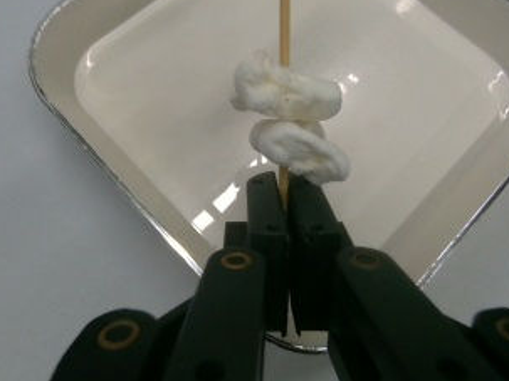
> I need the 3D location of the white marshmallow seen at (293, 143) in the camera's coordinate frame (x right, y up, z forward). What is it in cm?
(1.3, 1.0, 9.1)
